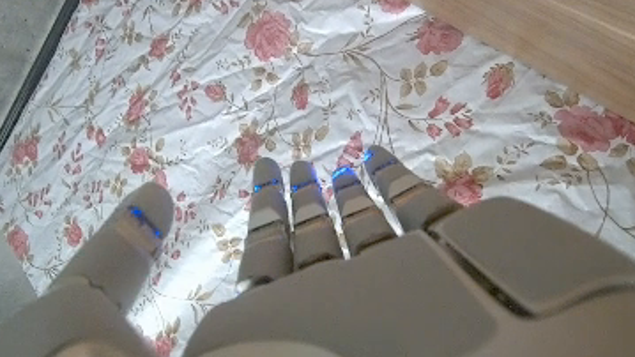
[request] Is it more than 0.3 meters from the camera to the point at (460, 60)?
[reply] Yes.
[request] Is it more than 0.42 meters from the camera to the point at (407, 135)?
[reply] Yes.
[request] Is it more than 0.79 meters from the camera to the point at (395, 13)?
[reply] No.
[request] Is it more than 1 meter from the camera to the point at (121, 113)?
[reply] No.
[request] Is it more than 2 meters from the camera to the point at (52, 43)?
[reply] No.
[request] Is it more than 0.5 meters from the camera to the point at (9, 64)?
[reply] Yes.
